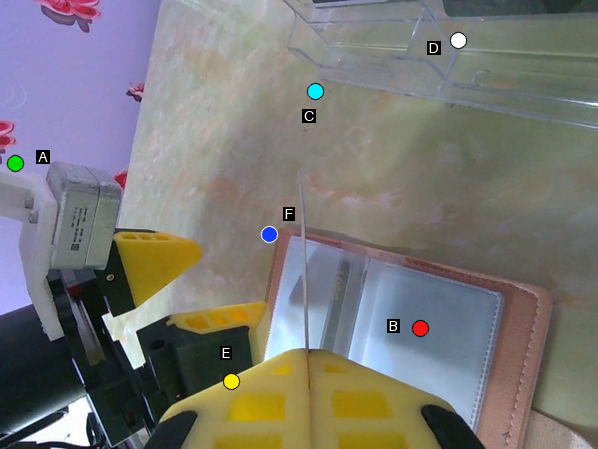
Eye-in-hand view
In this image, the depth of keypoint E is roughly 8 cm.
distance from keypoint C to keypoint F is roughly 10 cm
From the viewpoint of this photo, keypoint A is 59 cm away.
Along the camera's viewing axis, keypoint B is 15 cm out.
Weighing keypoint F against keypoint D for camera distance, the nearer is keypoint D.
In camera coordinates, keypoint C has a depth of 25 cm.
